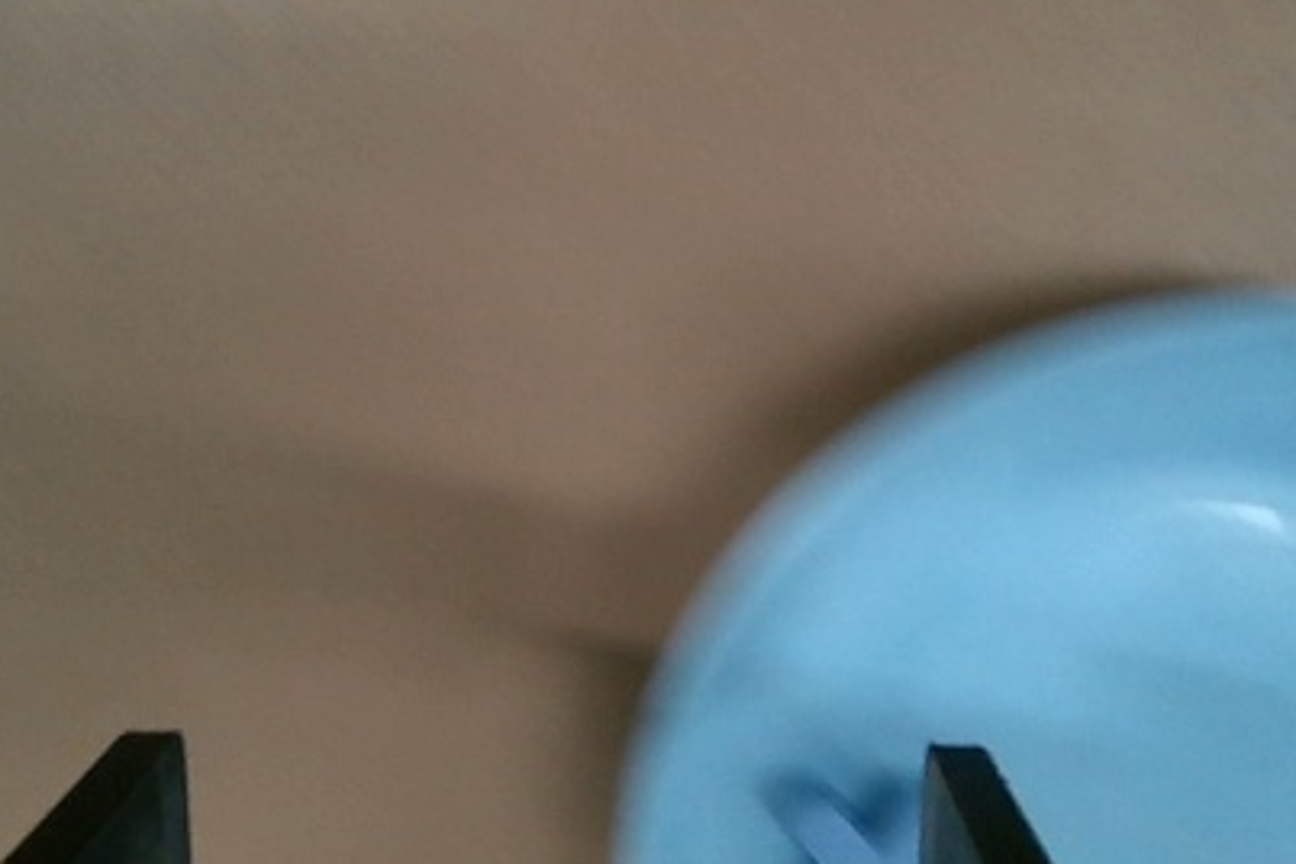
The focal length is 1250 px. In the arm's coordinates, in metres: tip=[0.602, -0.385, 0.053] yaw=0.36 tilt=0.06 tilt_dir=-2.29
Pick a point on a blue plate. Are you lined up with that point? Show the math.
Blue plate: at (1275, 575)
Going straight down, the gripper lands at: (595, 638)
Error right in the image ≈ 0.118 m
Error up in the image ≈ 0.012 m
Image right, in the arm's axes = (cos(yaw), sin(yaw)) = (cos(0.36), sin(0.36)) = (0.936, 0.352)
Image up, in the arm's axes = (-sin(yaw), cos(yaw)) = (-0.352, 0.936)
Move = error right × image right + error up × image up = 0.118 × (0.936, 0.352) + 0.012 × (-0.352, 0.936) = (0.106, 0.053) m
Goal = tip + move = (0.602, -0.385) + (0.106, 0.053) = (0.708, -0.332) m
Length of the move = √(0.106² + 0.053²) = 0.119 m
Lined up (within 0.02 m)? 0.119 ≥ 0.02, so no
